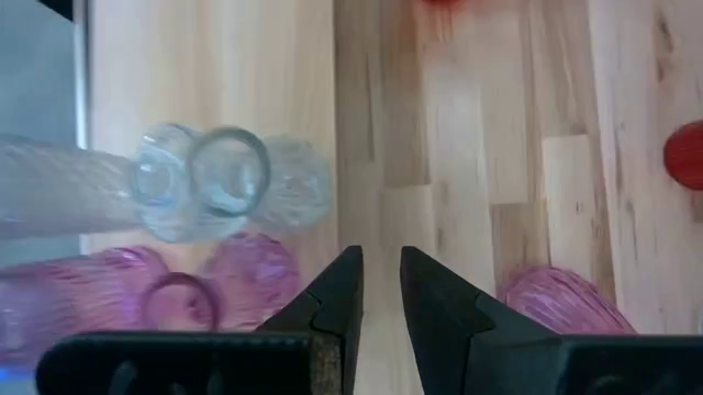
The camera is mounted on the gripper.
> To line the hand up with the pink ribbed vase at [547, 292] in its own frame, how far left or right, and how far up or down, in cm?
right 13.4 centimeters / down 10.0 centimeters
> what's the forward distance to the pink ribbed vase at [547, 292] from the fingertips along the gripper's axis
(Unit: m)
about 0.129 meters
